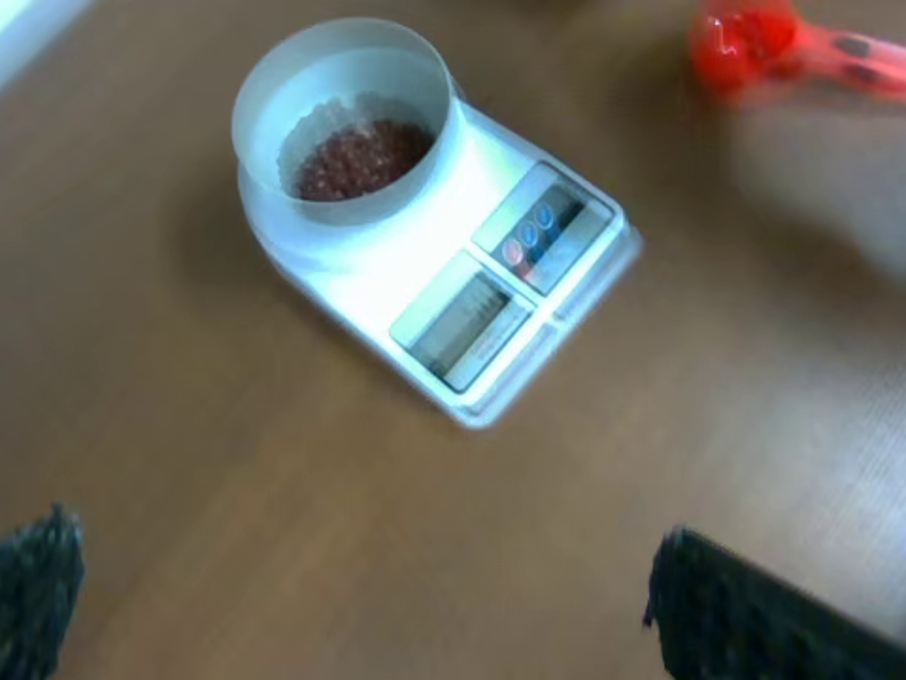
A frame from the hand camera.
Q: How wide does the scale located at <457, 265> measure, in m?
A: approx. 0.157 m
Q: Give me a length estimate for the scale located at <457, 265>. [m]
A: approx. 0.231 m
